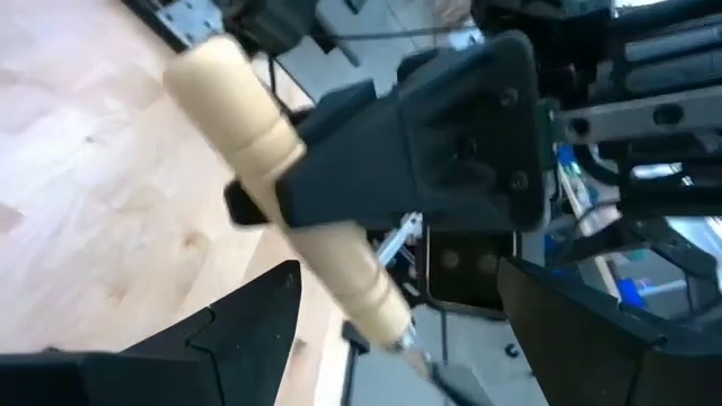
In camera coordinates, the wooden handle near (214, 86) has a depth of 73 millimetres.
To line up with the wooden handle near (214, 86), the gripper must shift left.
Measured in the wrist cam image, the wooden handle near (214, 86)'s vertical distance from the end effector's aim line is 53 millimetres up.
